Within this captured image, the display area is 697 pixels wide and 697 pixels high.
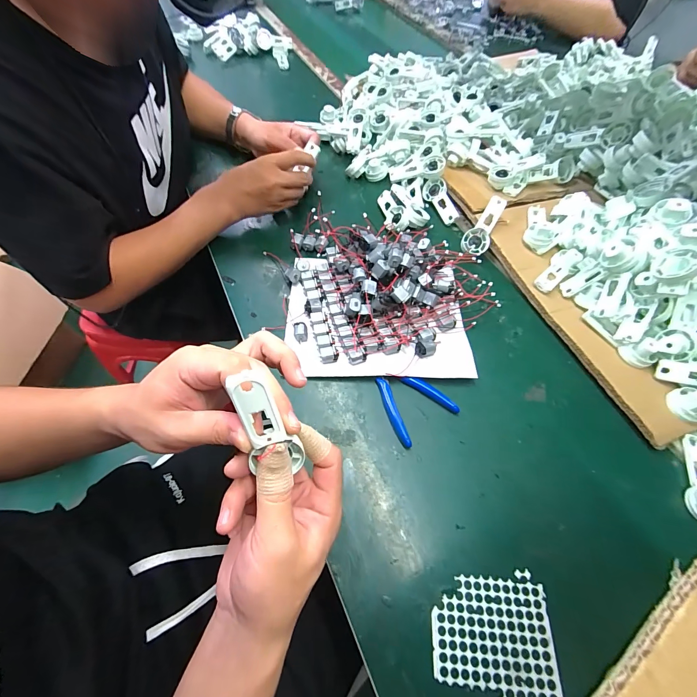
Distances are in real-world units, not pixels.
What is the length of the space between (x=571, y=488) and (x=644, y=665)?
0.894ft

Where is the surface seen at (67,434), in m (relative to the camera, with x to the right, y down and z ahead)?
(-0.246, 0.076, 0.274)

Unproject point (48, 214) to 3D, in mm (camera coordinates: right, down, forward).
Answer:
(-354, -157, 376)

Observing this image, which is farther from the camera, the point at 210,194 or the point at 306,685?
the point at 210,194

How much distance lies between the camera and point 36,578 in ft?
0.848

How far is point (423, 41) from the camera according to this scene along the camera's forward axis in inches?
41.66

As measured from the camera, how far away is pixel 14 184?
35.3cm

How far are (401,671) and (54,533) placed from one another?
1.159 feet

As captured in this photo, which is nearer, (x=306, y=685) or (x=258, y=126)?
(x=306, y=685)

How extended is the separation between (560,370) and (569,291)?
0.122m

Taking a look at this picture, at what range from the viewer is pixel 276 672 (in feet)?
0.681

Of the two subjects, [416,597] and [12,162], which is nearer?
[416,597]

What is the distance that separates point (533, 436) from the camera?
382 millimetres

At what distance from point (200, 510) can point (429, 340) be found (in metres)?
0.371

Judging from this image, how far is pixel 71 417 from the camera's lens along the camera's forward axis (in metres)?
0.270

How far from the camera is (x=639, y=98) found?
0.518 metres

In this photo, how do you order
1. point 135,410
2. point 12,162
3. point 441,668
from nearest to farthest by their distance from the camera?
1. point 135,410
2. point 441,668
3. point 12,162

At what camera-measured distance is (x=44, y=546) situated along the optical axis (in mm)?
290

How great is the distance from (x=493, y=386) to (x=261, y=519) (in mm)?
317

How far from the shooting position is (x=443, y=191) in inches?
22.54

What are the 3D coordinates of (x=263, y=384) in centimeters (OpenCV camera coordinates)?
(-5.3, 2.3, 20.0)

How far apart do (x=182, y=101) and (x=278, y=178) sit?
28.7 cm

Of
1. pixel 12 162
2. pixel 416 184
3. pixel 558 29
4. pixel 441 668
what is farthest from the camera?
pixel 558 29
